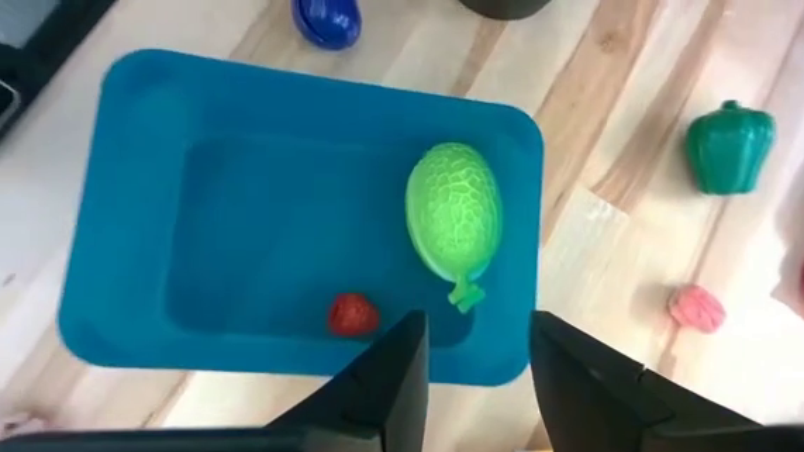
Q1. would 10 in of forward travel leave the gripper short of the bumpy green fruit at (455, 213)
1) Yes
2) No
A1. 2

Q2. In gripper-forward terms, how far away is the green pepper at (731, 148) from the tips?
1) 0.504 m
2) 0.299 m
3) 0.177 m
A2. 3

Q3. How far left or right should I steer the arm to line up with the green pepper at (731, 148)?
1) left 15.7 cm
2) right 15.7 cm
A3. 2

